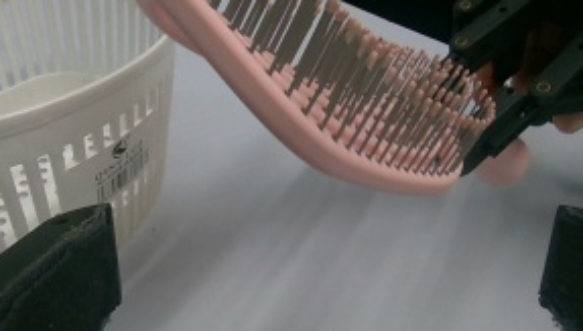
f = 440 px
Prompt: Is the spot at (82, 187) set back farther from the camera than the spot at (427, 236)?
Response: No.

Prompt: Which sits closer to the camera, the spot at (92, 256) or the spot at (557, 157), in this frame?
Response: Of the two, the spot at (92, 256) and the spot at (557, 157), the one nearest the camera is the spot at (92, 256).

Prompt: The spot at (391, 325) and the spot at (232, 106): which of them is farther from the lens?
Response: Of the spot at (391, 325) and the spot at (232, 106), the one farther from the camera is the spot at (232, 106).

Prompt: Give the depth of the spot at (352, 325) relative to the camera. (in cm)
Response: The distance between the camera and the spot at (352, 325) comes out to 21.2 cm.

